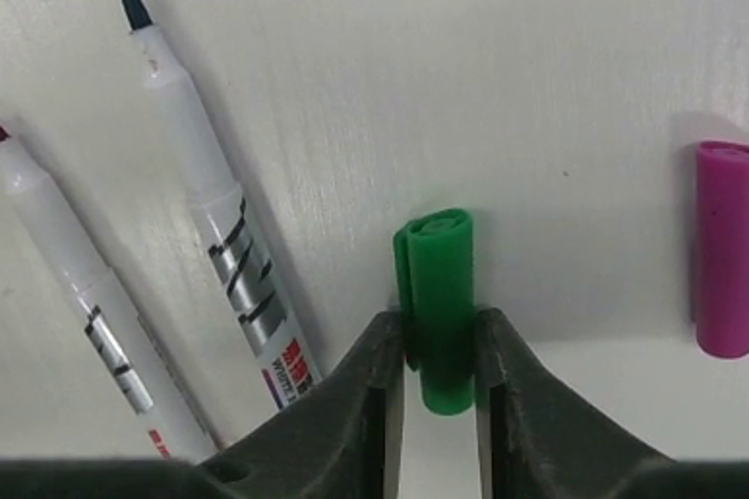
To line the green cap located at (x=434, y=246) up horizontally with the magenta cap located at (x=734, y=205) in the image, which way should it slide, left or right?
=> right
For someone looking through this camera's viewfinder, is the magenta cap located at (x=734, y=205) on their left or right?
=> right
